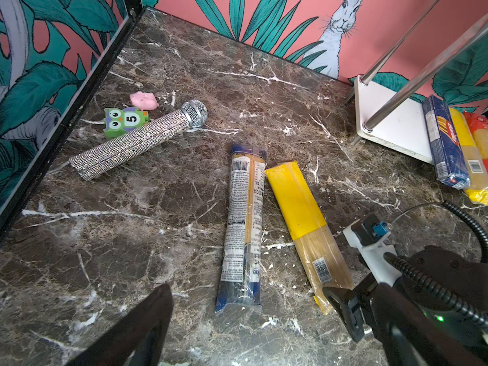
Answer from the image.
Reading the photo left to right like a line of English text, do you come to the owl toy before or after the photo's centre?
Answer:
before
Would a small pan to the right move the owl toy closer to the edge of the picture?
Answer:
yes
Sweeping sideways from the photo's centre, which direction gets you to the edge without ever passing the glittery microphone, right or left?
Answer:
right
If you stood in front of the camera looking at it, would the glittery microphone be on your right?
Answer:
yes
